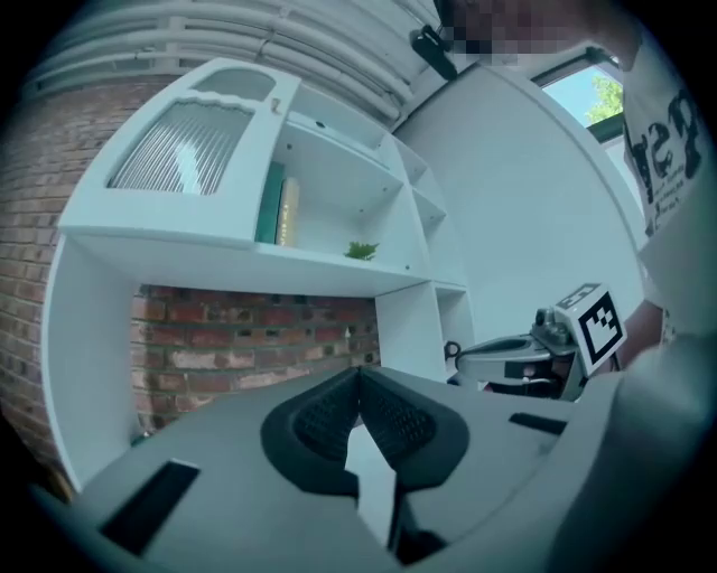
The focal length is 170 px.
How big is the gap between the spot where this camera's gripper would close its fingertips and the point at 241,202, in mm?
238

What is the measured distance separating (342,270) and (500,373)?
0.278 m

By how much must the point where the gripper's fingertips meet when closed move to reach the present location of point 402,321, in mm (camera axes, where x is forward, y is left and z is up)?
(398, -132, -64)

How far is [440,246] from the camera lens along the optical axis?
704 millimetres

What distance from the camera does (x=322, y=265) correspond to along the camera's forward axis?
10.93 inches

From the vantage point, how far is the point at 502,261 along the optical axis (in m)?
0.541

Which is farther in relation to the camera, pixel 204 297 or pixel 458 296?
pixel 458 296

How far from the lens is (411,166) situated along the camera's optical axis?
748 mm

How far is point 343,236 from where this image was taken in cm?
62.7

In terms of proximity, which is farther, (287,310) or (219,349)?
(287,310)

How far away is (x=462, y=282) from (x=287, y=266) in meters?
0.632

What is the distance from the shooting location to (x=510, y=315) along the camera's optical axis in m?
0.503

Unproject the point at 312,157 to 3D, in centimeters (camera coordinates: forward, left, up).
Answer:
(38.7, 12.1, 34.0)

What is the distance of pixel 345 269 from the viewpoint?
304mm

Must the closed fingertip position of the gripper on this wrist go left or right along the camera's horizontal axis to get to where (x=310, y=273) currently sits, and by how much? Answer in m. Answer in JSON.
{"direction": "left", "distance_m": 0.094}

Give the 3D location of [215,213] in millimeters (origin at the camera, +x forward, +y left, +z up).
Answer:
(164, 173, 86)

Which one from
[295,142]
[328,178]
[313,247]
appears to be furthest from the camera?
[313,247]

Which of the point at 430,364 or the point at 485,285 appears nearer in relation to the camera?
the point at 430,364

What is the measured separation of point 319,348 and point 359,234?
46.1 centimetres

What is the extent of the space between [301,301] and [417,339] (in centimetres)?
38.1

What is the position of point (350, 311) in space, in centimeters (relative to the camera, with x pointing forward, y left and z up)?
(65.3, 2.8, -10.9)

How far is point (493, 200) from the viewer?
56.8cm

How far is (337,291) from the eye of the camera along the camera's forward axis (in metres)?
0.476

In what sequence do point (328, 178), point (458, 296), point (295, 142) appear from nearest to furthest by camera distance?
point (295, 142) < point (328, 178) < point (458, 296)

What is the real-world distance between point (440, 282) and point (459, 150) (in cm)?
78.8

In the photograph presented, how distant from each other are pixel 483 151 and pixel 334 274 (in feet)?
3.077

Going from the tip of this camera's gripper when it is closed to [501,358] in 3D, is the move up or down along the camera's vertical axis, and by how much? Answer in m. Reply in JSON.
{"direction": "down", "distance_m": 0.026}
